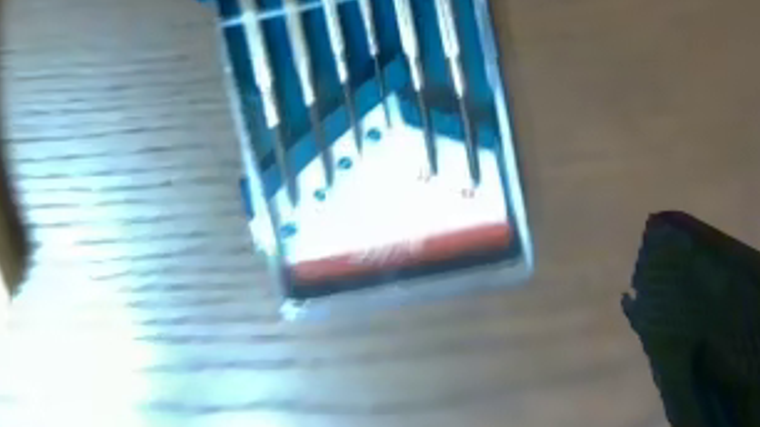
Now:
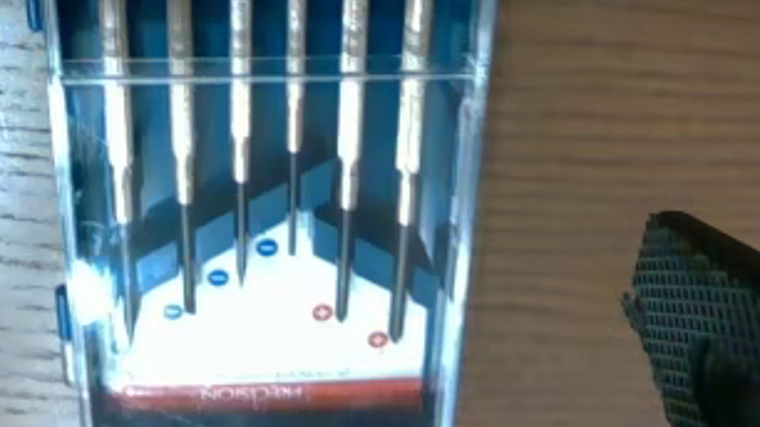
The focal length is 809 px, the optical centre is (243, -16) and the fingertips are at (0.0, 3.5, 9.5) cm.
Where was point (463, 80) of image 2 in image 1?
out of view
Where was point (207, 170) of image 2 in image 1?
[321, 75]
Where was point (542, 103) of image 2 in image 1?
out of view
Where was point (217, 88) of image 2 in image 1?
[315, 11]
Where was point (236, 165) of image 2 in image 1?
[339, 68]
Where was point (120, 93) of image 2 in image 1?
[256, 27]
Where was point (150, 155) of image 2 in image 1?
[283, 74]
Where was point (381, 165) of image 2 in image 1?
[434, 52]
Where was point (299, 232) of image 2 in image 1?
[390, 111]
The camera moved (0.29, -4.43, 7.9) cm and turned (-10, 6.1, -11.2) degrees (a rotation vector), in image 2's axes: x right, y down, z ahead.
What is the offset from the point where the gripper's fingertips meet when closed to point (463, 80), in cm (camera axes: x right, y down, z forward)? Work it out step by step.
Match in image 1: out of view, so can't triangulate
Depth by eye ~ 13.9 cm
Right of the camera = (x - centre x) * depth / focal length = (463 - 243) * 13.9 / 809 = 3.8 cm
Down from the camera = (y - centre y) * depth / focal length = (80 - (-16)) * 13.9 / 809 = 1.6 cm
From the fingertips = (right, down, depth) - fingertips = (3.8, 1.6, 13.9) - (0.0, 3.5, 9.5) = (3.8, -1.9, 4.4) cm
Between the fingers? no
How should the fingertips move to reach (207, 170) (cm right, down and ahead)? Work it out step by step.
Match in image 1: (321, 75)
Lens distortion: small
Without the rotation = (321, 75) rotated by (10, -6.1, 11.2) degrees = (230, -61)
Shift in y = -61 - 170 = -231 px
Pixels from centre = -61 - (-16) = -45 px
Depth = (focal length * move down - pixels from centre * move ahead) / shift = (809 * (-4.43) - (-45) * 7.9) / (-231) = (-3583.87 - (-355.5)) / (-231) = -3228.37 / (-231) = 14.0 cm
Right of the camera = (x - centre x) * depth / focal length = (207 - 243) * 14.0 / 809 = -0.6 cm
Down from the camera = (y - centre y) * depth / focal length = (170 - (-16)) * 14.0 / 809 = 3.2 cm
From the fingertips = (right, down, depth) - fingertips = (-0.6, 3.2, 14.0) - (0.0, 3.5, 9.5) = (-0.6, -0.3, 4.5) cm
Between the fingers? no
